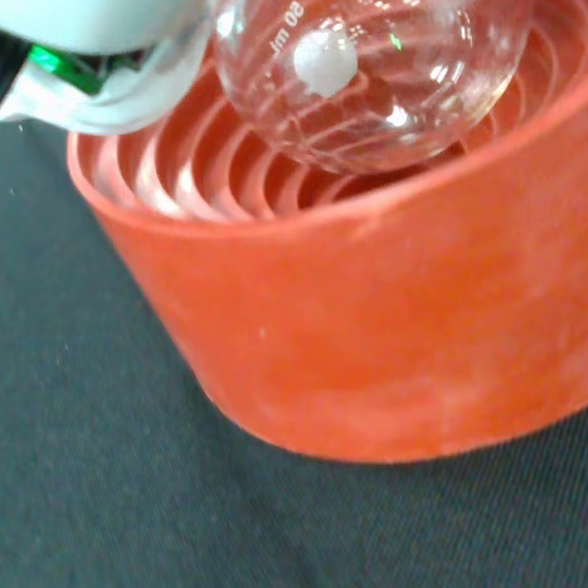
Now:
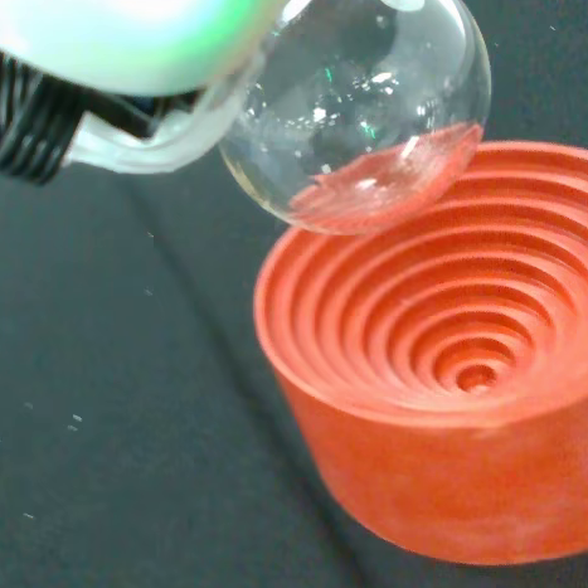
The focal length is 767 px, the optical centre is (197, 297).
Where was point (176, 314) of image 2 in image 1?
[44, 214]
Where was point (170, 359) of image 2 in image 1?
[30, 265]
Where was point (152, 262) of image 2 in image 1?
[23, 162]
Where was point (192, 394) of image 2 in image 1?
[50, 302]
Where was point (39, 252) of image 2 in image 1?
out of view
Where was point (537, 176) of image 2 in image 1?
out of view
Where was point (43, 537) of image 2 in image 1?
out of view
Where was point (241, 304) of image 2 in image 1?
hidden
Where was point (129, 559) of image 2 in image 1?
out of view
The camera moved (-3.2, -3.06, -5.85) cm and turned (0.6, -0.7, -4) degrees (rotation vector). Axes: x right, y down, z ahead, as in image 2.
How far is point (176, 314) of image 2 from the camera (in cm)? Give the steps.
Match in image 1: (44, 214)
Lens distortion: small
Corrected for the turn = (44, 214) rotated by (-0.6, 0.7, 4) degrees = (60, 212)
Disparity in x = 60 - 176 = -116 px
Pixels from centre = 60 - 197 = -137 px
Depth = (focal length * move right - pixels from centre * move ahead) / disparity = (767 * (-3.2) - (-137) * (-5.85)) / (-116) = (-2454.4 - 801.45) / (-116) = -3255.85 / (-116) = 28.1 cm
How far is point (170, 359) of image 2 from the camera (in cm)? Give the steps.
Match in image 1: (30, 265)
Lens distortion: small
Corrected for the turn = (30, 265) rotated by (-0.6, 0.7, 4) degrees = (42, 262)
Disparity in x = 42 - 170 = -128 px
Pixels from centre = 42 - 197 = -155 px
Depth = (focal length * move right - pixels from centre * move ahead) / disparity = (767 * (-3.2) - (-155) * (-5.85)) / (-128) = (-2454.4 - 906.75) / (-128) = -3361.15 / (-128) = 26.3 cm
